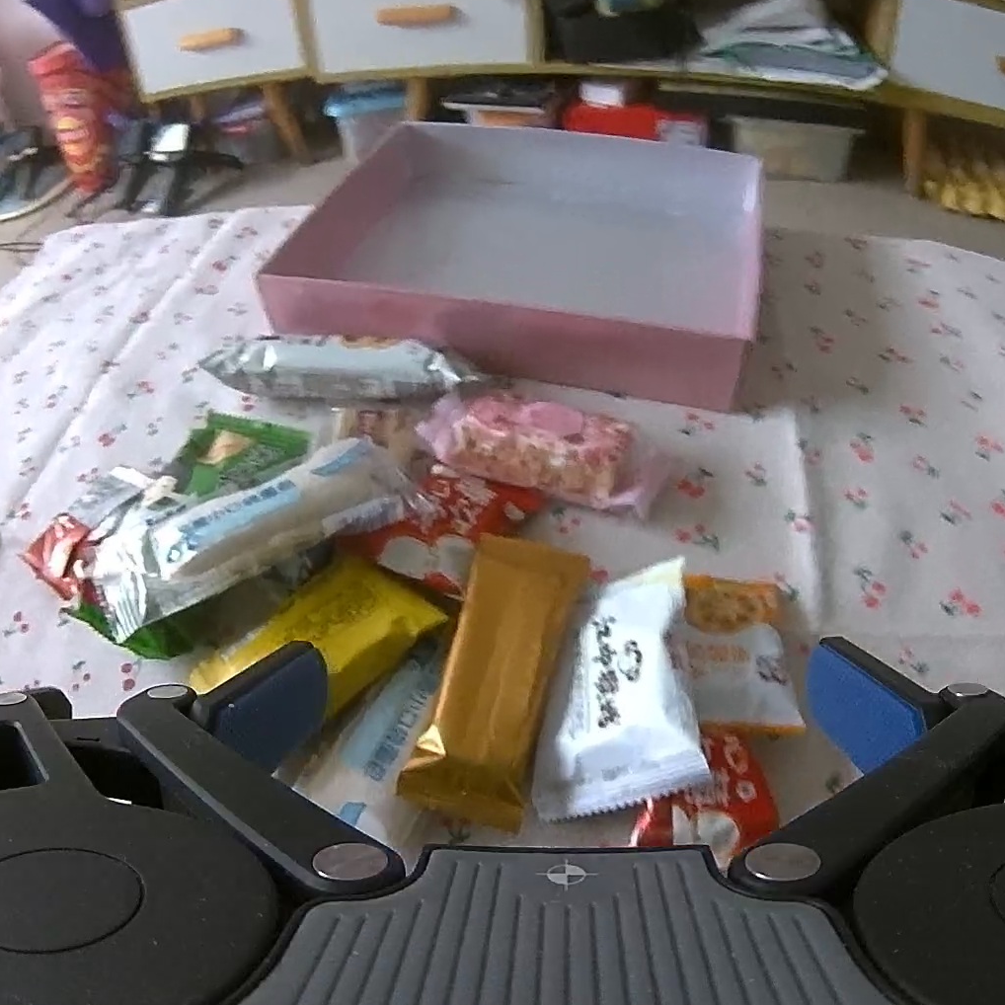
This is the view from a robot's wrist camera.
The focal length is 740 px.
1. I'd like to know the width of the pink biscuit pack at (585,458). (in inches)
1.5 inches.
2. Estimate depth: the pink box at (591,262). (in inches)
16.6 inches.
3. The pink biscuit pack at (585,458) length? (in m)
0.104 metres.
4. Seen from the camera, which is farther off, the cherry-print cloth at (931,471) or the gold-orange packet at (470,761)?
The cherry-print cloth.
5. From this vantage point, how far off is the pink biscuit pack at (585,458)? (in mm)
291 millimetres.
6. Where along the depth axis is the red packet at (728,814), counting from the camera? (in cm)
20.2 centimetres.
